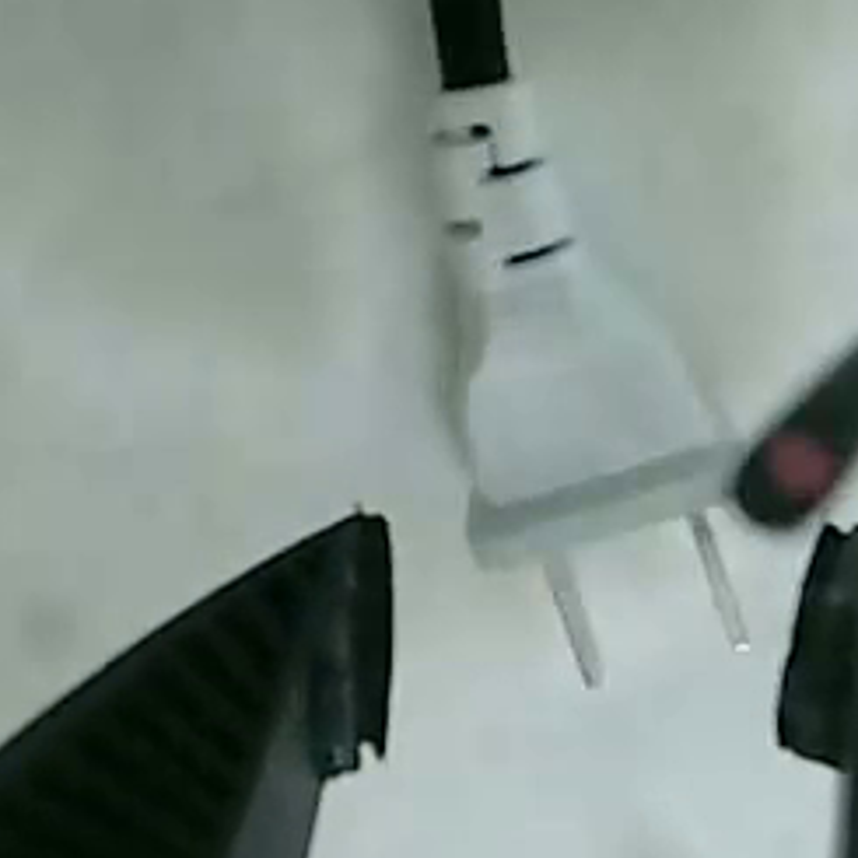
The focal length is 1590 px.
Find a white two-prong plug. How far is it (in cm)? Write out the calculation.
Location: (590, 425)
Opposite edges: (459, 392), (689, 372)
Size in pixels = √((689 − 459)² + (392 − 372)²) = 231 px
Real size ≈ 2.1 cm
Depth = focal length × real size ÷ size in pixels = 1590 × 2.1 ÷ 231 = 14.5 cm
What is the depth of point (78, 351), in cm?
14.2
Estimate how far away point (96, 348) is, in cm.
14.2
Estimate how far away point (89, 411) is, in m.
0.14
